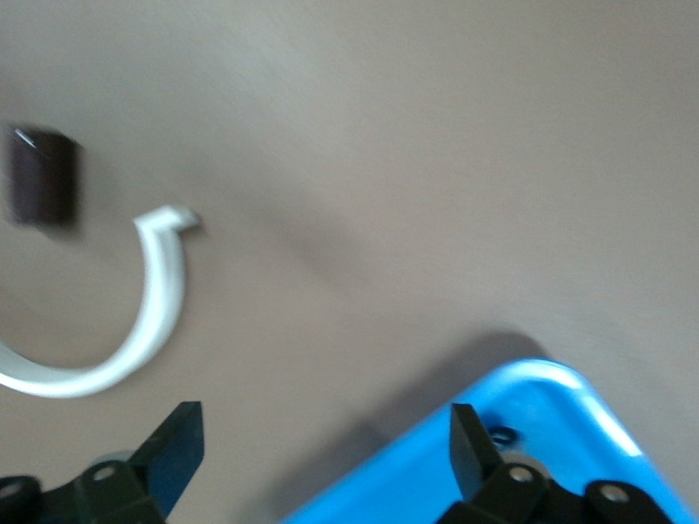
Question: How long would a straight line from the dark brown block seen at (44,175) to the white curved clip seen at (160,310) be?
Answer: About 111 mm, straight-line.

